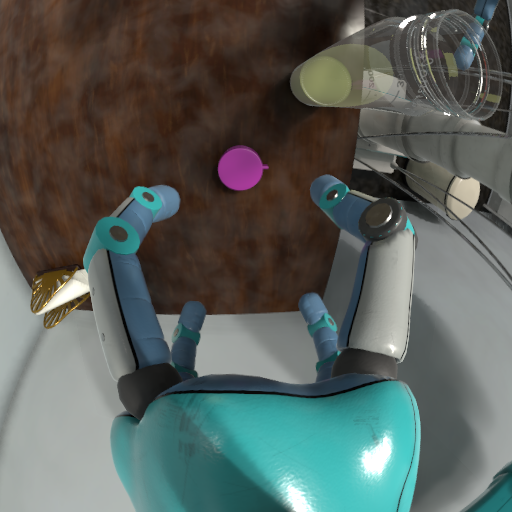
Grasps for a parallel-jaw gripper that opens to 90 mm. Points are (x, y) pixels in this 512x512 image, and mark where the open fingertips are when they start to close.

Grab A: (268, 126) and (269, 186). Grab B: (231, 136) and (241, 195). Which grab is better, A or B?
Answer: B

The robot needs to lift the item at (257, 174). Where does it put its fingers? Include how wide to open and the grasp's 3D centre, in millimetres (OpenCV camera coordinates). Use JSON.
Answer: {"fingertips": [[239, 194], [241, 135]], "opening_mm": 76, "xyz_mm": [-19, -109, 269]}

